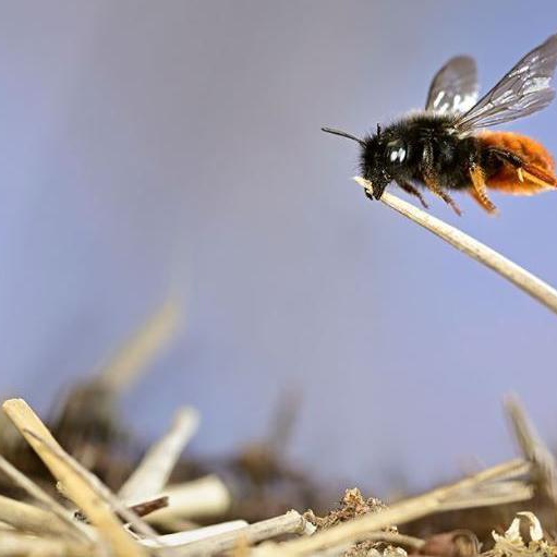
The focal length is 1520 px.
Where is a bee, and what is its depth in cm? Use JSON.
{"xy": [464, 137], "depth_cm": 9.4}
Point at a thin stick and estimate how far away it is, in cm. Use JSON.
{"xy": [551, 301], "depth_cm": 7.2}
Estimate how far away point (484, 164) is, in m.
0.094
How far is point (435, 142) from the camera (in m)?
0.093
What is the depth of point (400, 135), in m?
0.093
